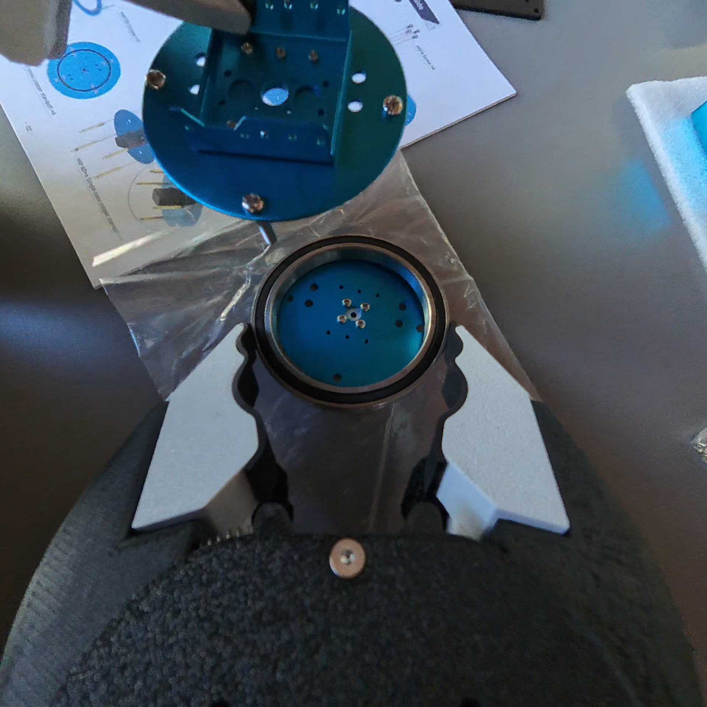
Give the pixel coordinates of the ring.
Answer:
(350,319)

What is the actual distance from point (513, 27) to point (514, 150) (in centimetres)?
10.5

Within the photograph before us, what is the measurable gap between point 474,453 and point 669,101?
303 mm

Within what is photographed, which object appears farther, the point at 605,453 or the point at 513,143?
the point at 513,143

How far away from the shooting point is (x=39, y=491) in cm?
13.6

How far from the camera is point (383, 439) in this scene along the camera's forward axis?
0.152 meters

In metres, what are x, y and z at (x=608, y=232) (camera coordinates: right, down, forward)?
(0.160, -0.076, 0.186)

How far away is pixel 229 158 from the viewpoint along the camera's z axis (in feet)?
0.285

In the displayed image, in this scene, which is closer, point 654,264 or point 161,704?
point 161,704

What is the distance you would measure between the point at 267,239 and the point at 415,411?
10.8cm

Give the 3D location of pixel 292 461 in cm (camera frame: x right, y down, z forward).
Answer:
(-3.0, 5.3, 14.6)

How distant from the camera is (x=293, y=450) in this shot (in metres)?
0.147

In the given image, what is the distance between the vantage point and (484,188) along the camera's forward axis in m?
0.185

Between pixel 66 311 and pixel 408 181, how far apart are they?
20.1cm

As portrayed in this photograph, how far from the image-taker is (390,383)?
13.4 cm

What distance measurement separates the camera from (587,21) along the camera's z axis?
0.219 metres

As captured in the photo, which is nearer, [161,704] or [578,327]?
[161,704]

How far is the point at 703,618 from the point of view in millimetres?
146
